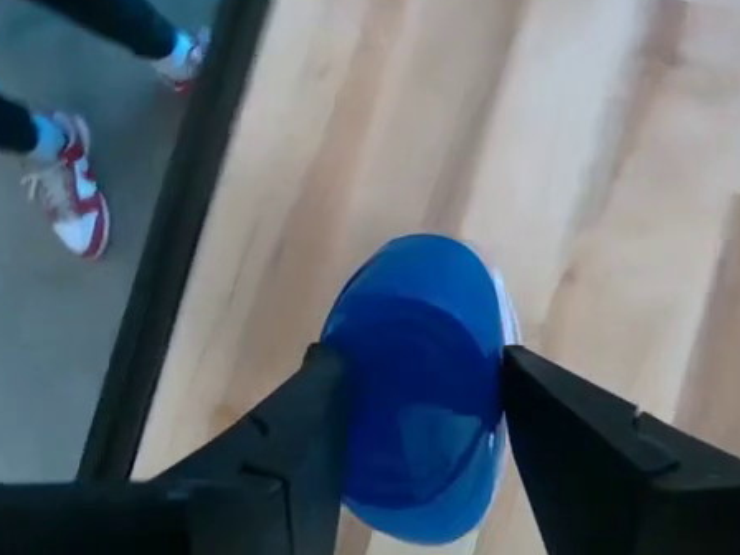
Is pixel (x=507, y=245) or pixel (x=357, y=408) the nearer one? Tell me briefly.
Pixel (x=357, y=408), it seems.
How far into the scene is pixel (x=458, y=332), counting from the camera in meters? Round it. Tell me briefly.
Roughly 0.10 m from the viewpoint.
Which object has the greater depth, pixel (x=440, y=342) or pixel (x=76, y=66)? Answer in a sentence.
It's pixel (x=76, y=66).
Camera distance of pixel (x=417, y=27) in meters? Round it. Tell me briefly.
Around 0.20 m.
